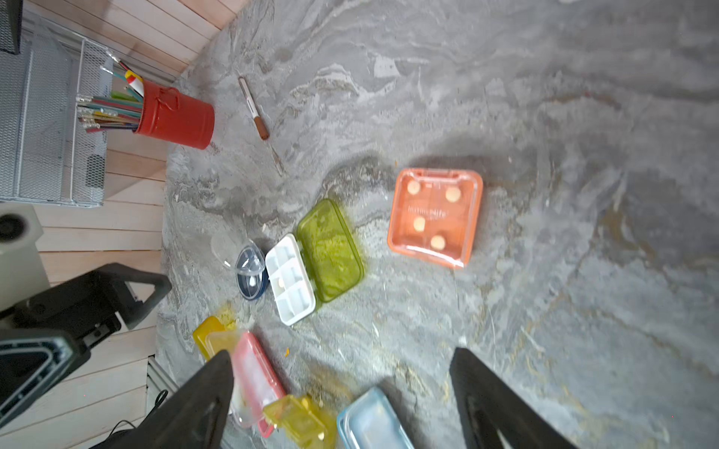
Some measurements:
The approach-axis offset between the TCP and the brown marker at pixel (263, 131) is 0.332 metres.
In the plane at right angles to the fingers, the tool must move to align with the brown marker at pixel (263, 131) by 0.126 metres to the left and 0.031 metres up.
